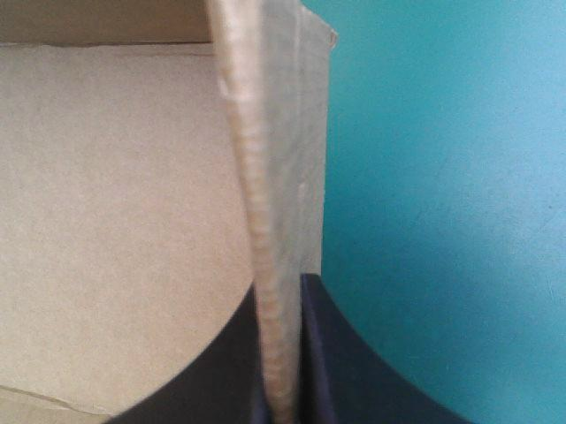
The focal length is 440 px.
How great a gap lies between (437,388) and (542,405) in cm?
6.5

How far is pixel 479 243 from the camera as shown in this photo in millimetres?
322

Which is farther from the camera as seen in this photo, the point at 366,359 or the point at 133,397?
the point at 133,397

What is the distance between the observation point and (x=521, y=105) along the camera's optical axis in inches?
12.90

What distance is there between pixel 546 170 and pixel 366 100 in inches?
5.98

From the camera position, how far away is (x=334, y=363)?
0.252 feet

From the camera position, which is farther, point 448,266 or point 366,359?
point 448,266

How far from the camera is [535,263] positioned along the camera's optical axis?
0.994 ft

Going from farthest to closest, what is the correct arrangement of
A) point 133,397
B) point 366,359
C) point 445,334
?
point 445,334
point 133,397
point 366,359

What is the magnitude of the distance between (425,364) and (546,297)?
0.095m

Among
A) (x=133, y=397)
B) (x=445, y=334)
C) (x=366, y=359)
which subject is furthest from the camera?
(x=445, y=334)

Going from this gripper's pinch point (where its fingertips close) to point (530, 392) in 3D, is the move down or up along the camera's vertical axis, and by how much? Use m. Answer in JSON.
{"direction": "down", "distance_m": 0.100}

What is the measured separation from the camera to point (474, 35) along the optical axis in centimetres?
35.4

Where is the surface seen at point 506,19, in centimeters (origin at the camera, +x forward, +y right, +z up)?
(34.5, 17.5, 13.4)

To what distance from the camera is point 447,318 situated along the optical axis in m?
0.322

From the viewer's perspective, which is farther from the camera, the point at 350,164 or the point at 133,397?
the point at 350,164

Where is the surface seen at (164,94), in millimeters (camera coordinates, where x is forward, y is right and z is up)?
(188, -50, 41)

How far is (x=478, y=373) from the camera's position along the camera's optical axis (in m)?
0.305

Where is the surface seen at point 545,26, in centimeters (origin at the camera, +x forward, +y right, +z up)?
(33.0, 19.7, 12.4)

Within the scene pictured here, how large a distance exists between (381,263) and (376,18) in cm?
22.3

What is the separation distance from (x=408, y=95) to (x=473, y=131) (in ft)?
0.205

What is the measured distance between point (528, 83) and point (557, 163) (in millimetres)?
65

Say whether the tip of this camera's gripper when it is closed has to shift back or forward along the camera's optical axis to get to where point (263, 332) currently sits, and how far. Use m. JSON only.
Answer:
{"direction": "back", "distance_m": 0.036}

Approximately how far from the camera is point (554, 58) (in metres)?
0.324

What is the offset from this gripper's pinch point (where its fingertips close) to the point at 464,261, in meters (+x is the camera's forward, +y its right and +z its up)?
(0.202, 0.133, -0.019)

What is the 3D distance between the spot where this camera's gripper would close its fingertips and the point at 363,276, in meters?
0.247

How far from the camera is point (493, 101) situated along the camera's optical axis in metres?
0.338
